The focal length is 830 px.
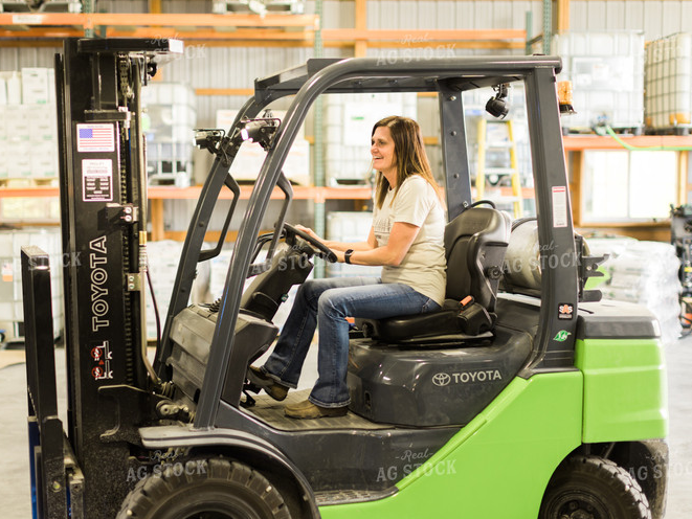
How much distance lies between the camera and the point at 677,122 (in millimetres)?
11267

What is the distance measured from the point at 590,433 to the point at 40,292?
2487 mm

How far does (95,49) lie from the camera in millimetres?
3539

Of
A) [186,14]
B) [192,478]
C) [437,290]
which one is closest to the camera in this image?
[192,478]

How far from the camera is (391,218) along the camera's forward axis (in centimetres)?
402

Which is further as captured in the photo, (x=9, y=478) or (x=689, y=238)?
(x=689, y=238)

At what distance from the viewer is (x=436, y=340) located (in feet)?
12.9

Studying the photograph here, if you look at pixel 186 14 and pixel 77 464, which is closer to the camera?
pixel 77 464

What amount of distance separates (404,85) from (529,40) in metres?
7.82

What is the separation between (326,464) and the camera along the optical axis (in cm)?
366

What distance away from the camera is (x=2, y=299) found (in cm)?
986

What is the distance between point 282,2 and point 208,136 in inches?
282

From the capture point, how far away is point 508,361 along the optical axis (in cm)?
382

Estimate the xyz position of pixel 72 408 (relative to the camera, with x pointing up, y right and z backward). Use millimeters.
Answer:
(-719, -1316, -3991)

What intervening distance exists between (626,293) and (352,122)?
3988mm

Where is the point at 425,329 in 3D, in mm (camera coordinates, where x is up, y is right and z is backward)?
(-325, 371, -3901)

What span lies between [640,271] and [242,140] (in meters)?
7.82

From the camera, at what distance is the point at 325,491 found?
144 inches

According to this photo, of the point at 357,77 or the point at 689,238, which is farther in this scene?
the point at 689,238

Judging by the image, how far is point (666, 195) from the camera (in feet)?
38.4

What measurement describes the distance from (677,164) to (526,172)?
242 centimetres

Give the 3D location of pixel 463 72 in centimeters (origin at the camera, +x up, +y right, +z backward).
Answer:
(81, 51, -363)

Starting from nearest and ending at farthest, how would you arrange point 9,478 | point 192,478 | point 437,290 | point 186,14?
point 192,478 < point 437,290 < point 9,478 < point 186,14
